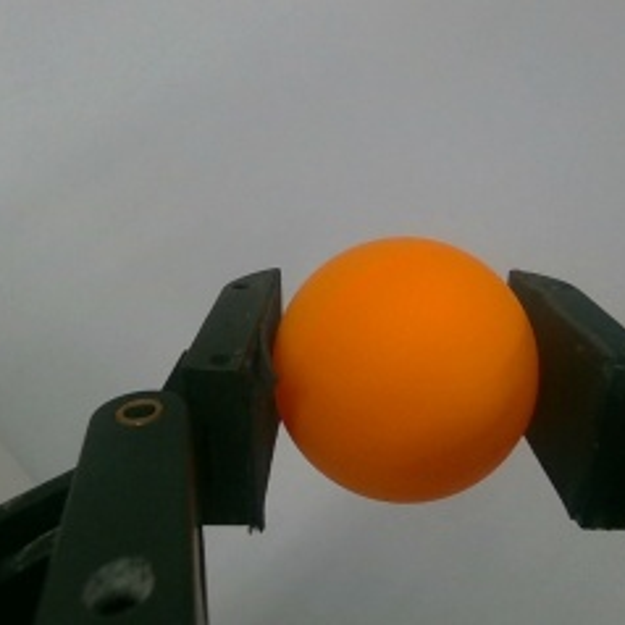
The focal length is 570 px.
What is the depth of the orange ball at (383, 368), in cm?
8.8
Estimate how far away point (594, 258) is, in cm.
25.8
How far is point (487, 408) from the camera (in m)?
0.08
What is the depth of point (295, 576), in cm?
19.2
